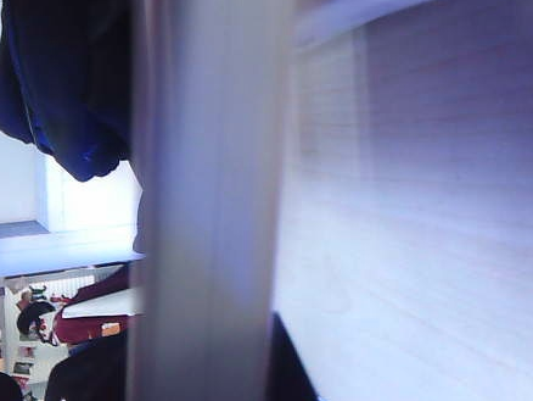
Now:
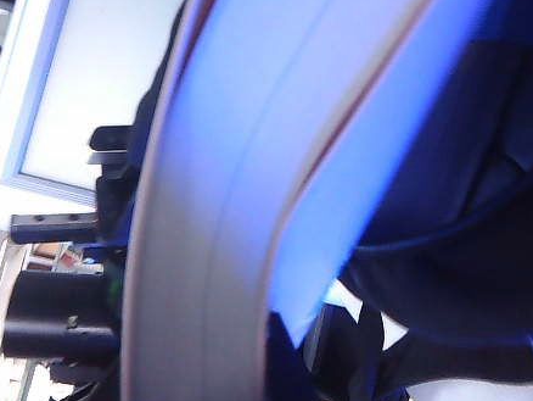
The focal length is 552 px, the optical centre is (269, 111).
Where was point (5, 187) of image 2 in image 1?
out of view
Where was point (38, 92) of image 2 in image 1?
out of view
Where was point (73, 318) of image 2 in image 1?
out of view
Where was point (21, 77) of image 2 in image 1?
out of view
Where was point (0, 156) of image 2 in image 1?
out of view
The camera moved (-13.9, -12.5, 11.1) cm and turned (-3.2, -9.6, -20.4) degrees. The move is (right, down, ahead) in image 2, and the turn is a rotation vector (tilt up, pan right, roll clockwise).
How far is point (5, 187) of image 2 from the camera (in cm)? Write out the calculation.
Same point in image 1: out of view, so can't triangulate
Depth by eye ≈ 61.7 cm
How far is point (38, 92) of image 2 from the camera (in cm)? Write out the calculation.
Same point in image 1: out of view, so can't triangulate
Depth by eye ≈ 63.0 cm
